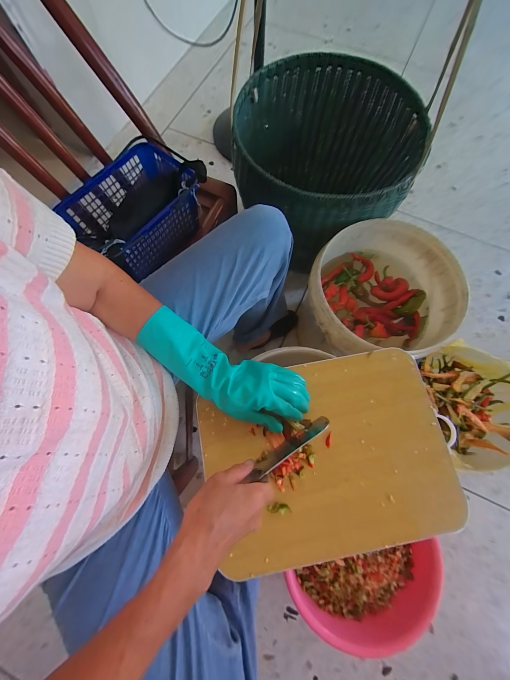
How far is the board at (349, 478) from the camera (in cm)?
39.0
